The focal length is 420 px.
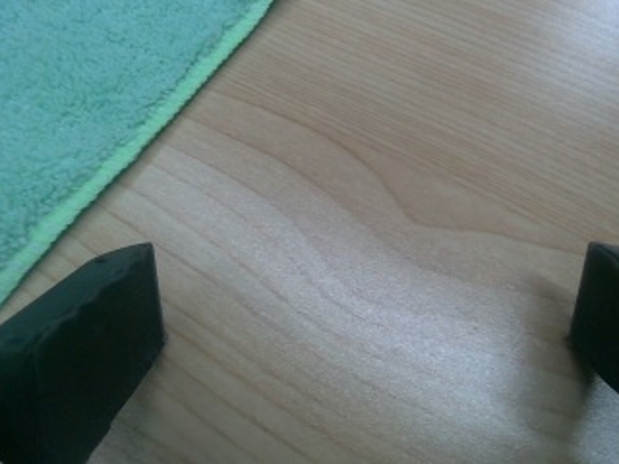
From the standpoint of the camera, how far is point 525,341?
0.307 ft

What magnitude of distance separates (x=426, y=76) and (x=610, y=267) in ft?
0.266

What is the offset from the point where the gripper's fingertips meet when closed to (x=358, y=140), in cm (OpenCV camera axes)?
(0.0, -3.3, 0.8)

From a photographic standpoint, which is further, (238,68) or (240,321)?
(238,68)

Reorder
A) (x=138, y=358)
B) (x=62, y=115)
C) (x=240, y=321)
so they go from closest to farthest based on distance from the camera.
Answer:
(x=138, y=358) → (x=240, y=321) → (x=62, y=115)

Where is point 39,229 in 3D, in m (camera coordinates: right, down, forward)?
(-0.070, -0.001, 0.112)

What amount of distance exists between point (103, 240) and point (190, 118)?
0.043 metres

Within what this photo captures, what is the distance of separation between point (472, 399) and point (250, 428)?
1.89 inches

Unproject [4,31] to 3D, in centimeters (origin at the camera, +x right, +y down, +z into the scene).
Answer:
(-10.2, -6.8, 14.5)

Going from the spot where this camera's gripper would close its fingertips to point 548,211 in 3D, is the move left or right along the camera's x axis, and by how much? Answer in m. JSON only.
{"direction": "right", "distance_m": 0.049}

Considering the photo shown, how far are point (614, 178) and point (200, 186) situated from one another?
113 millimetres

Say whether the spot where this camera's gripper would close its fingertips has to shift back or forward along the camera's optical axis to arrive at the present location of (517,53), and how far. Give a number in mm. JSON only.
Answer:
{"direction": "forward", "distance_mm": 20}

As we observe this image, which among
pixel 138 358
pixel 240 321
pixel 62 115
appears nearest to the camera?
pixel 138 358

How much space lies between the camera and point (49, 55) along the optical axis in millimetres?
140

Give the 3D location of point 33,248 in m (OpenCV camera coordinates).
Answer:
(-0.070, 0.004, 0.110)

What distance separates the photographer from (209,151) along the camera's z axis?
120 mm

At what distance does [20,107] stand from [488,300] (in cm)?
14.5

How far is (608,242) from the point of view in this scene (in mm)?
103

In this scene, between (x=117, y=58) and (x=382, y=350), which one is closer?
(x=382, y=350)

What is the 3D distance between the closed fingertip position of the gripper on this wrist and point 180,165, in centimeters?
5.6

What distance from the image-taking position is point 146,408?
9.2cm

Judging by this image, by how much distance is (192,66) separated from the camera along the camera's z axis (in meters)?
0.134

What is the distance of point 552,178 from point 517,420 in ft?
0.209

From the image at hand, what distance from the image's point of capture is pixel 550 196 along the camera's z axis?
0.109 meters

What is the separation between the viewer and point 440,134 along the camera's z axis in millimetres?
119

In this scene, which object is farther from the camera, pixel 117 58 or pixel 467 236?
pixel 117 58

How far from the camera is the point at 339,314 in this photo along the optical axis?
0.323 feet
